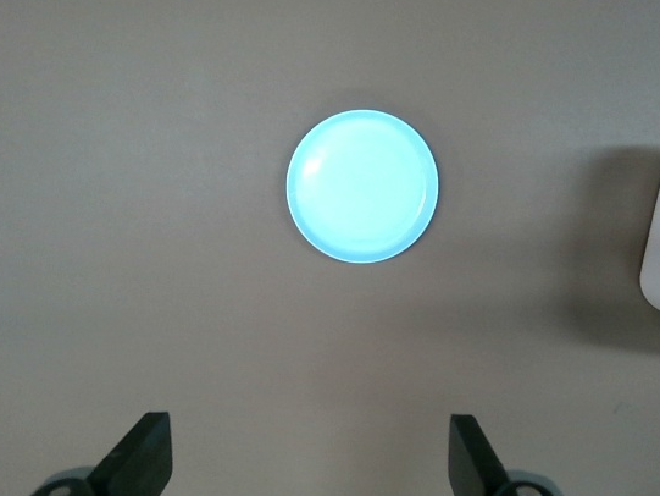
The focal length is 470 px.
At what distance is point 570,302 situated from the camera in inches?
23.55

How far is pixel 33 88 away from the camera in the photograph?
0.605 metres

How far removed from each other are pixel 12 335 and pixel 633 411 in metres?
0.847

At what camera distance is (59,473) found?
666mm

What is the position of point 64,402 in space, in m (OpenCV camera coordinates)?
(-0.371, 0.216, 0.657)

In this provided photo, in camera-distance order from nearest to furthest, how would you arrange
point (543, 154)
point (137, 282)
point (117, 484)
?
point (117, 484) → point (543, 154) → point (137, 282)

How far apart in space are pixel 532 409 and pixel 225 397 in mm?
415

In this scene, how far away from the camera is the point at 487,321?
0.608 m

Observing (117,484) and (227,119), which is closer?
(117,484)

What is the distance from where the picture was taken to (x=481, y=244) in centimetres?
59.6

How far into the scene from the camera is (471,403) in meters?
0.623

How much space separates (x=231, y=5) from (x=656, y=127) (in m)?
0.536

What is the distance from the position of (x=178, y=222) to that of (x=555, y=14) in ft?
1.725

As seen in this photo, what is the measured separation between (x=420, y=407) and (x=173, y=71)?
1.758 feet

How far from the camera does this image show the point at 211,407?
64.5 centimetres

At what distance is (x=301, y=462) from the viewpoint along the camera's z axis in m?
0.648

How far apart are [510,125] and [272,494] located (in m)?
0.587

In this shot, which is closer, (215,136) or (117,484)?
(117,484)

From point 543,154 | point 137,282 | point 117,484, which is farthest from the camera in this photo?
point 137,282

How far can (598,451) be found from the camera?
62.1 centimetres

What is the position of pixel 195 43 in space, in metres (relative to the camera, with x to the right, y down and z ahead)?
(-0.164, -0.250, 0.586)

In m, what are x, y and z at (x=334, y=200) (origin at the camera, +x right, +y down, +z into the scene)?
(0.006, -0.058, 0.593)

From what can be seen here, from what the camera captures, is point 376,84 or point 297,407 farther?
point 297,407
